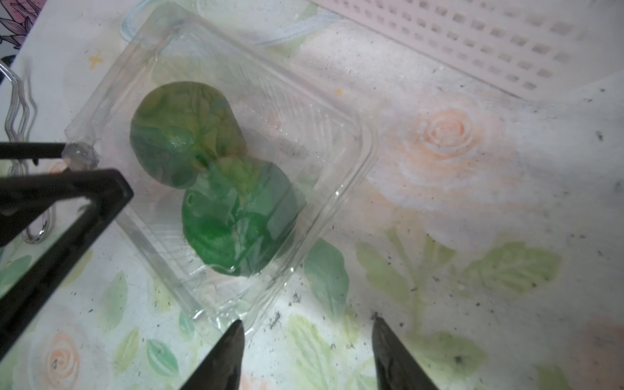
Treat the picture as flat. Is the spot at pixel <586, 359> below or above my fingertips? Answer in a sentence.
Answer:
The spot at pixel <586, 359> appears below the fingertips in the picture.
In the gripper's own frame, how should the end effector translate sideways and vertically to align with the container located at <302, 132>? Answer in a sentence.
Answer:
It's 0.5 centimetres left and 5.6 centimetres up in the gripper's frame.
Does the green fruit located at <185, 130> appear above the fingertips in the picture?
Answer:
Yes.
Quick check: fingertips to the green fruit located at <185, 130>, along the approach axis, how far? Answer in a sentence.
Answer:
Ignoring sideways offset, the green fruit located at <185, 130> is ahead of the fingertips along the gripper's axis by 8.2 centimetres.
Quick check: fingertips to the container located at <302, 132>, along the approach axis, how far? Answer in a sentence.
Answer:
Ignoring sideways offset, the container located at <302, 132> is ahead of the fingertips along the gripper's axis by 12.4 centimetres.
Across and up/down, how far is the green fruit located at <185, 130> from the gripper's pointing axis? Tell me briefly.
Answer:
Move 7.9 centimetres left and 6.4 centimetres up.
